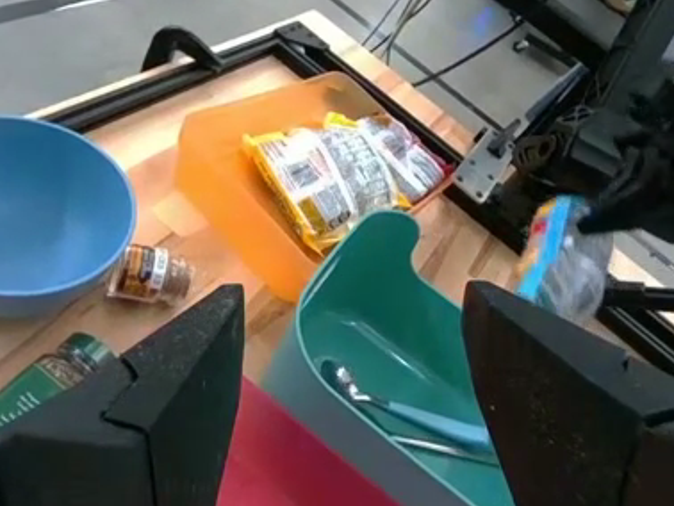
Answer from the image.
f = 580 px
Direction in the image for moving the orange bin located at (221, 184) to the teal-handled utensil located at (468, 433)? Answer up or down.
down

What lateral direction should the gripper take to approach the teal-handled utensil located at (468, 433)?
right

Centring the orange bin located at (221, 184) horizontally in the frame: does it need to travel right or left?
right

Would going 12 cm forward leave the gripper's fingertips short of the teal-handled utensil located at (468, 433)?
yes

